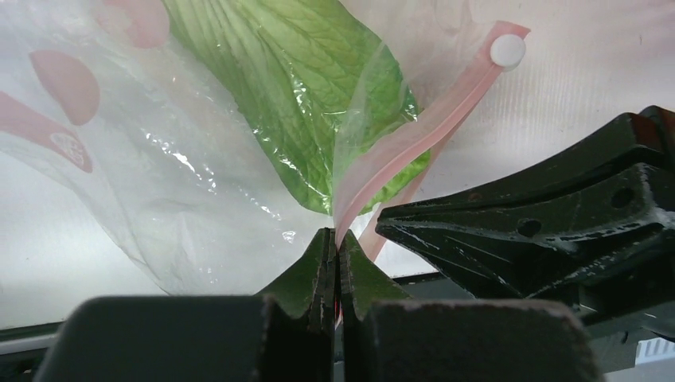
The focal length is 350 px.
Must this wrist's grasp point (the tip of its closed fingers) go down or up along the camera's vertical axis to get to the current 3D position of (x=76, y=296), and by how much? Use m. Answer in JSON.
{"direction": "down", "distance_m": 0.053}

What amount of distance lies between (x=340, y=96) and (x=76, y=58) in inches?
5.88

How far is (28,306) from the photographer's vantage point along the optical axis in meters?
0.236

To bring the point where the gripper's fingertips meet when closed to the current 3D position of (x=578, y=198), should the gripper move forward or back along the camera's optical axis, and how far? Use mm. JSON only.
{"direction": "back", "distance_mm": 21}

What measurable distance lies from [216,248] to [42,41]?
152 millimetres

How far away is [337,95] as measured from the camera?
0.658 feet

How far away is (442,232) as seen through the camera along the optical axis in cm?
16.9

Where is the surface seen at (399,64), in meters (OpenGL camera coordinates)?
(0.039, 0.084, -0.223)

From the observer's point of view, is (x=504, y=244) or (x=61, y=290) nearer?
(x=504, y=244)

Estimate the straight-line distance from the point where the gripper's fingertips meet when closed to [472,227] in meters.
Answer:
0.062

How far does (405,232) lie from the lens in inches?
7.05

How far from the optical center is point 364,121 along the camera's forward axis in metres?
0.192

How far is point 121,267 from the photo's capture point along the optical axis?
24.0cm

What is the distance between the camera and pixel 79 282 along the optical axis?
23.8 cm

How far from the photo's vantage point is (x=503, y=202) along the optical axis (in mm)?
155

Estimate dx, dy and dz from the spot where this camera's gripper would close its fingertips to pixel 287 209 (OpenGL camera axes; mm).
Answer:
(-33, 8, -77)

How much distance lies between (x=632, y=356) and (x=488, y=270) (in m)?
0.277

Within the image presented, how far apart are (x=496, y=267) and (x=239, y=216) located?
0.156 meters

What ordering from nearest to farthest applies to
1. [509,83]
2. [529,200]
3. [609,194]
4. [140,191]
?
[609,194] → [529,200] → [140,191] → [509,83]

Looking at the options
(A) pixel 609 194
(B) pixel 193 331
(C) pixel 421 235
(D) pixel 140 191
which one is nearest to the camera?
(B) pixel 193 331

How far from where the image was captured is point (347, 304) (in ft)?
0.236

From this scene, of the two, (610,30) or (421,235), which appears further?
(610,30)

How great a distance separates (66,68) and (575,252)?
0.270 metres

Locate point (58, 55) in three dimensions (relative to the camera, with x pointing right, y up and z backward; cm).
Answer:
(-15.7, 7.8, -18.9)

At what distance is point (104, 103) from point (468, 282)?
0.228m

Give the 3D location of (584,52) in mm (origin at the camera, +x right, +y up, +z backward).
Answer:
(178, 103, -244)

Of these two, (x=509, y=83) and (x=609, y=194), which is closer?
(x=609, y=194)
